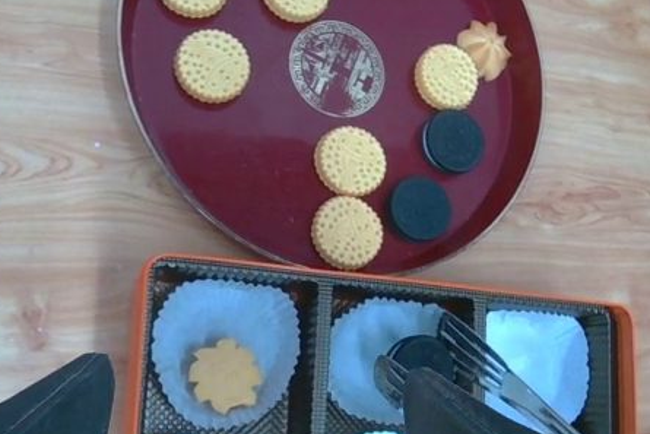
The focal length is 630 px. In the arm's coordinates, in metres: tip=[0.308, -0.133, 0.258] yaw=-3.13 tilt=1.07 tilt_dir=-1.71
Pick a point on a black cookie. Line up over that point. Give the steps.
Black cookie: pixel (421, 211)
Spot straight below the gripper: (158, 396)
Error right in the picture ≈ 0.170 m
Error up in the picture ≈ 0.126 m
Picture right, in the arm's axes = (cos(yaw), sin(yaw)) = (cos(-3.13), sin(-3.13)) = (-1.000, -0.012)
Picture up, in the arm's axes = (-sin(yaw), cos(yaw)) = (0.012, -1.000)
Move = error right × picture right + error up × picture up = 0.170 × (-1.000, -0.012) + 0.126 × (0.012, -1.000) = (-0.168, -0.128) m
Goal = tip + move = (0.308, -0.133) + (-0.168, -0.128) = (0.140, -0.261) m
Distance to move = √((-0.168)² + (-0.128)²) = 0.211 m
Lined up before the move (within 0.02 m)? 0.211 ≥ 0.02, so no
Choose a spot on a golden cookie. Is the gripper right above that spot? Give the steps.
Golden cookie: pixel (348, 148)
Spot straight below the gripper: (158, 396)
Error right in the picture ≈ 0.118 m
Error up in the picture ≈ 0.164 m
Picture right, in the arm's axes = (cos(yaw), sin(yaw)) = (cos(-3.13), sin(-3.13)) = (-1.000, -0.012)
Picture up, in the arm's axes = (-sin(yaw), cos(yaw)) = (0.012, -1.000)
Move = error right × picture right + error up × picture up = 0.118 × (-1.000, -0.012) + 0.164 × (0.012, -1.000) = (-0.116, -0.165) m
Goal = tip + move = (0.308, -0.133) + (-0.116, -0.165) = (0.192, -0.298) m
Distance to move = √((-0.116)² + (-0.165)²) = 0.202 m
Lined up (within 0.02 m)? 0.202 ≥ 0.02, so no
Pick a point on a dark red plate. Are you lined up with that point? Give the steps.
Dark red plate: pixel (335, 63)
Spot straight below the gripper: (158, 396)
Error right in the picture ≈ 0.112 m
Error up in the picture ≈ 0.229 m
Picture right, in the arm's axes = (cos(yaw), sin(yaw)) = (cos(-3.13), sin(-3.13)) = (-1.000, -0.012)
Picture up, in the arm's axes = (-sin(yaw), cos(yaw)) = (0.012, -1.000)
Move = error right × picture right + error up × picture up = 0.112 × (-1.000, -0.012) + 0.229 × (0.012, -1.000) = (-0.109, -0.230) m
Goal = tip + move = (0.308, -0.133) + (-0.109, -0.230) = (0.199, -0.363) m
Distance to move = √((-0.109)² + (-0.230)²) = 0.255 m
Lined up (within 0.02 m)? 0.255 ≥ 0.02, so no
